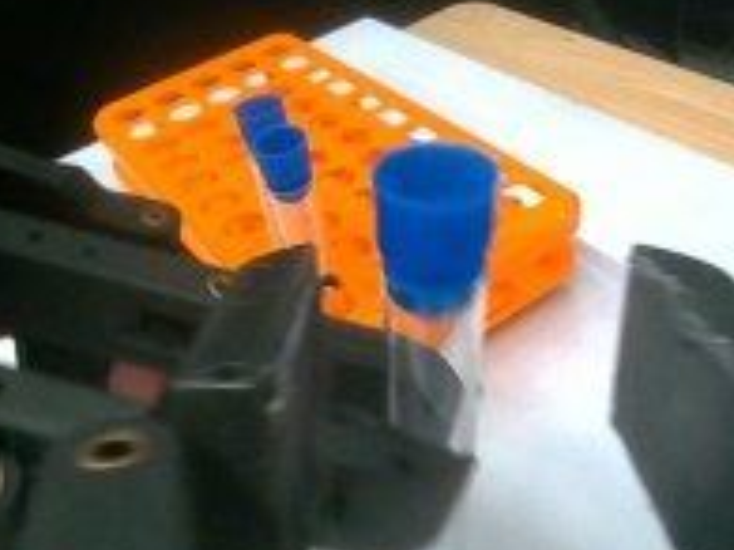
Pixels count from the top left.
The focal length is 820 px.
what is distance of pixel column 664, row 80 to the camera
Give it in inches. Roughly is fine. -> 20 in
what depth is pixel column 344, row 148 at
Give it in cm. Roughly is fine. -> 37 cm
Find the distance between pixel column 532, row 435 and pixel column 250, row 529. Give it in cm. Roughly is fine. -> 23 cm
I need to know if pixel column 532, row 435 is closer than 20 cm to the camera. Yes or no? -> no
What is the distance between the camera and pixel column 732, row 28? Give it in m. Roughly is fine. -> 1.47 m
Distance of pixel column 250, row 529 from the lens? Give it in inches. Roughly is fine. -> 3 in
